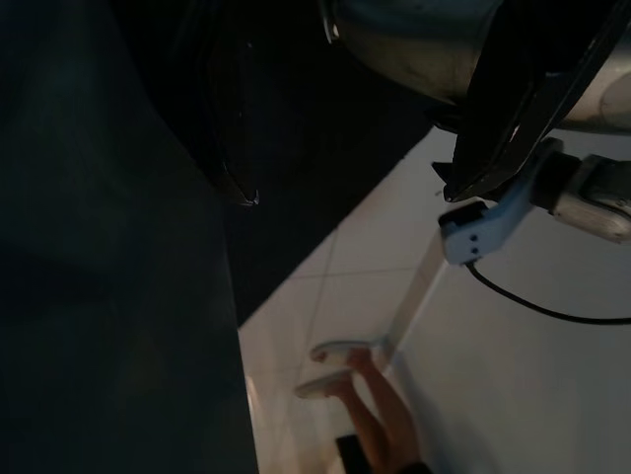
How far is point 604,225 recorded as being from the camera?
0.965 feet

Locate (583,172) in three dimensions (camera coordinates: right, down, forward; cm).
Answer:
(20.7, -5.6, 30.5)

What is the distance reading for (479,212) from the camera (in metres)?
0.301

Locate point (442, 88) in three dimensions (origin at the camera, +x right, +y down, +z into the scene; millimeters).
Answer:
(98, -122, 308)

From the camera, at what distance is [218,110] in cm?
7.4

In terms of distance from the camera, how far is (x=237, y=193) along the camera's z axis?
9.9cm

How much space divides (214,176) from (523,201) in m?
0.291

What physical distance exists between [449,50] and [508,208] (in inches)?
4.90

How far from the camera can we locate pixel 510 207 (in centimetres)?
30.2

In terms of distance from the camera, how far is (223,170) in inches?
3.45

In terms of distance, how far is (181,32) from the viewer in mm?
62

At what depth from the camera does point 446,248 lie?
12.17 inches

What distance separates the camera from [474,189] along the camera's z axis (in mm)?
99

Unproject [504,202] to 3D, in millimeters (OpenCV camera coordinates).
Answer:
(146, -32, 305)
